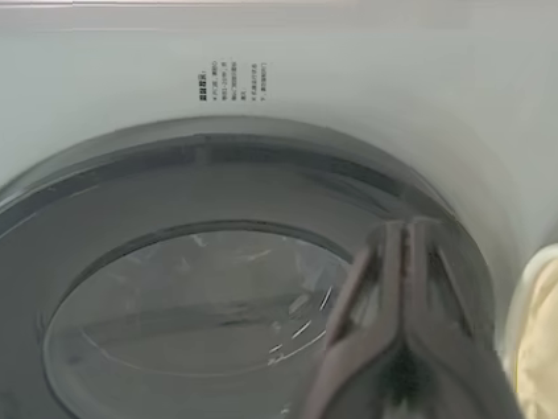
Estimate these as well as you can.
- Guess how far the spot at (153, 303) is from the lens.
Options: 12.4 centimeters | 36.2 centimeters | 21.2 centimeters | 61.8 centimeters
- 61.8 centimeters
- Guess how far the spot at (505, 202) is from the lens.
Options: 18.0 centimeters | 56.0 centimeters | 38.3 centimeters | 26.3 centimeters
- 56.0 centimeters
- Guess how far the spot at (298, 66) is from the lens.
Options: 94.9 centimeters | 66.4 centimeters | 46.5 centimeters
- 46.5 centimeters
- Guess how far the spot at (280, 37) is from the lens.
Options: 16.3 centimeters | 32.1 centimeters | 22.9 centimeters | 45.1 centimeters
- 45.1 centimeters
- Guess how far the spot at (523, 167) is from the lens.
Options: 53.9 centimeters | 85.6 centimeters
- 53.9 centimeters
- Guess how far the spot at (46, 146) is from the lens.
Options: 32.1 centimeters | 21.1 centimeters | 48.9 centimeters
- 48.9 centimeters
